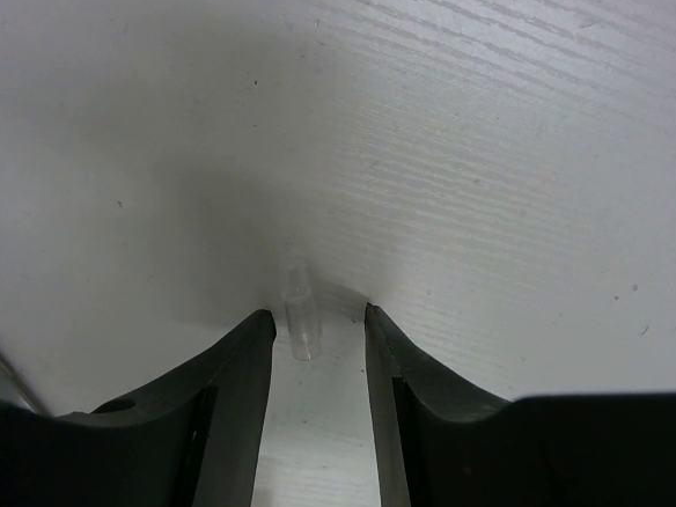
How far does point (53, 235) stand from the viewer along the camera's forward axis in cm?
13.7

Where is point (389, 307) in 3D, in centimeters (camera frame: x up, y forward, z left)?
(-1.8, 15.3, -1.7)

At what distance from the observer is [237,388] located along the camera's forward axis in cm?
9.4

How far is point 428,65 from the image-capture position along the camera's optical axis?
0.405 ft

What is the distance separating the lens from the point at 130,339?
153 millimetres

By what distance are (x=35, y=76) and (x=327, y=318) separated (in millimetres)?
108

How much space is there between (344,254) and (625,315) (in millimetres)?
102

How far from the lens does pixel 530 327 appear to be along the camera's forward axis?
0.523ft

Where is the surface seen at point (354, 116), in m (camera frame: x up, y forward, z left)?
(0.038, 0.128, -0.005)

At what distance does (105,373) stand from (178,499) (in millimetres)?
112

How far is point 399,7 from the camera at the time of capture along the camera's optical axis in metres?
0.12

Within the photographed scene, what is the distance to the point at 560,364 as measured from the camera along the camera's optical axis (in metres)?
0.17

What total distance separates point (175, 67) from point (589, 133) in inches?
4.65

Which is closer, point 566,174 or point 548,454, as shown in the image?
point 548,454

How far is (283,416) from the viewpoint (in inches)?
6.67

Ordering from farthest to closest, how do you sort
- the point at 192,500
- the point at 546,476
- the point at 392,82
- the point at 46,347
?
1. the point at 46,347
2. the point at 392,82
3. the point at 192,500
4. the point at 546,476

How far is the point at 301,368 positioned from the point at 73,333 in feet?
0.25

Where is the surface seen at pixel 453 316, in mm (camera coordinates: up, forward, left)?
(-22, 156, -39)

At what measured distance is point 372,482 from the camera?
18.6 cm

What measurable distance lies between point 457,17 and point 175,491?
123mm

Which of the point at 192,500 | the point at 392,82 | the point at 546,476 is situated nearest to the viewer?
the point at 546,476

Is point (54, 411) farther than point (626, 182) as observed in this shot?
Yes

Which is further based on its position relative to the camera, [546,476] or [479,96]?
[479,96]
